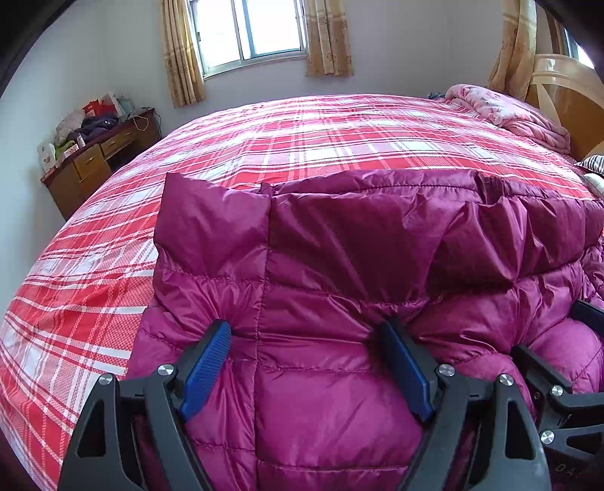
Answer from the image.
Seen from the camera, point <167, 320> lies at a depth of 100 mm.
The distance between the lens and point <227, 94> is 1581 mm.
The camera is separated from point <221, 107> by 1653 mm.
From the camera's viewpoint, the farther of point <430, 355> and point <203, 129> is point <203, 129>.
Out of point <202, 113> and point <168, 360>, closest to the camera is point <168, 360>.
The actual distance between point <168, 360> and point <202, 113> is close to 2290 mm.
